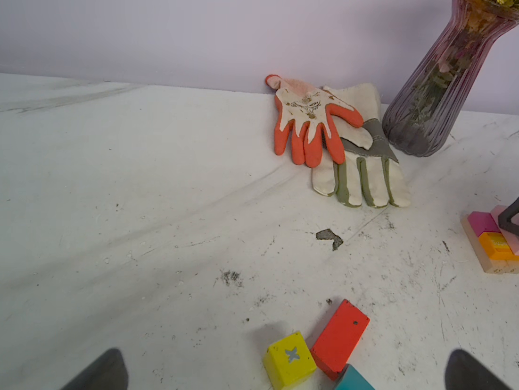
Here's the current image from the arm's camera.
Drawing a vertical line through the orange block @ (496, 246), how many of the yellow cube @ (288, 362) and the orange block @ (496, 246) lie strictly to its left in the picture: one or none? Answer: One.
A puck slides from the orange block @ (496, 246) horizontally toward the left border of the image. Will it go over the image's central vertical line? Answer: Yes.
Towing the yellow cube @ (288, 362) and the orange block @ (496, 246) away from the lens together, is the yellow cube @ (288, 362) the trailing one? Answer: Yes.
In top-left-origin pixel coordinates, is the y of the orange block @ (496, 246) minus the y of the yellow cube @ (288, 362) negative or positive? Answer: Negative.
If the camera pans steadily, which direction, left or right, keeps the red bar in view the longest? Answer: Right.
